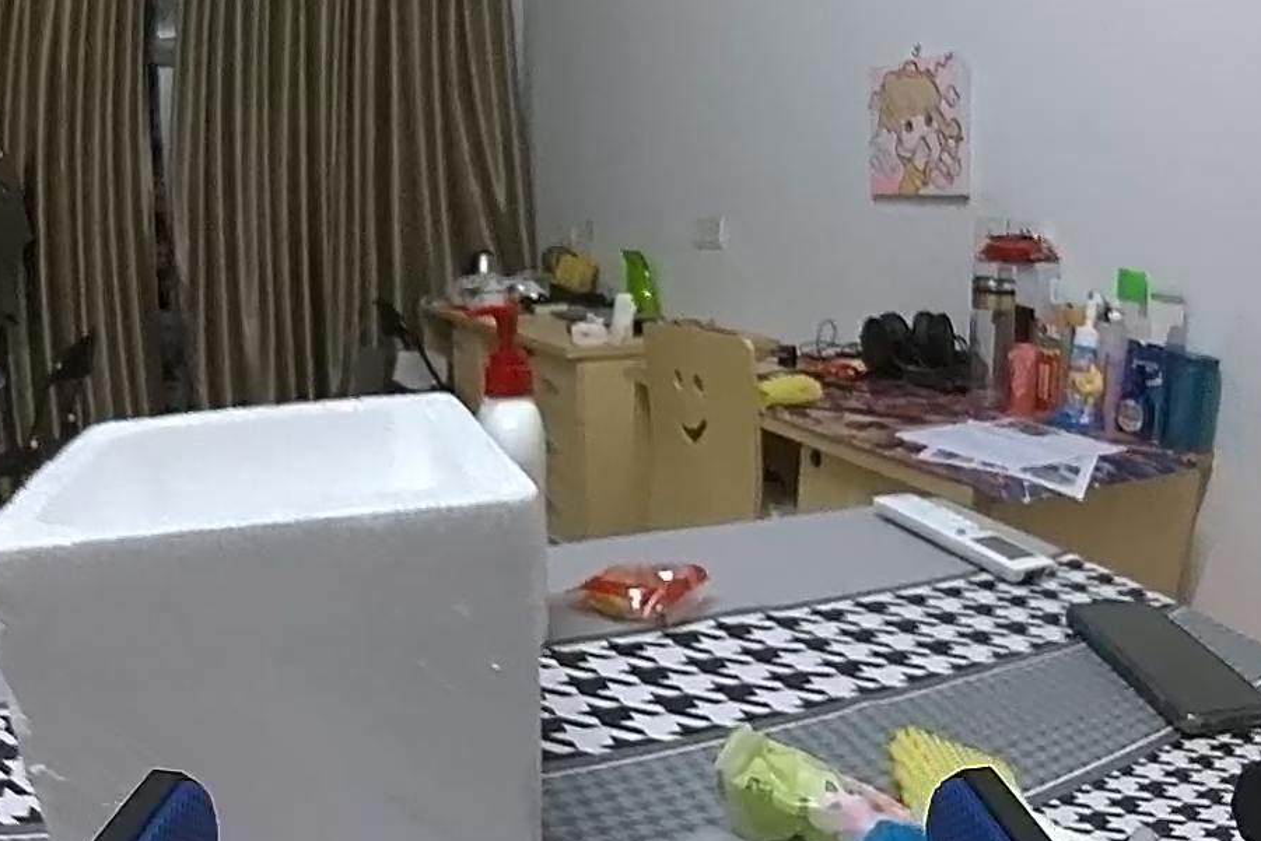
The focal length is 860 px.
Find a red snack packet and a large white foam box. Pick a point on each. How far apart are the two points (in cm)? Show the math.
Red snack packet: at (636, 595), depth ≈ 54.2 cm
Large white foam box: at (294, 608), depth ≈ 23.5 cm
Gap across the image ≈ 12.1 cm
Depth gap = 54.2 - 23.5 = 30.7 cm
Distance = sqrt(gap across the image^2 + depth gap^2) = sqrt(12.1^2 + 30.7^2) = 33.0 cm
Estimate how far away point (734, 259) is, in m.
2.32
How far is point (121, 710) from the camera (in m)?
0.23
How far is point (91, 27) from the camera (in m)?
2.94
